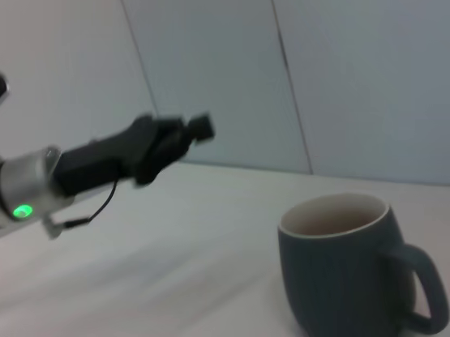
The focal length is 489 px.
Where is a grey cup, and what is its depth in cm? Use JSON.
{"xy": [348, 265], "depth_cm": 31.5}
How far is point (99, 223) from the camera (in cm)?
77.1
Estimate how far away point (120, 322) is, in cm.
46.2
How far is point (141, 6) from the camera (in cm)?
90.6
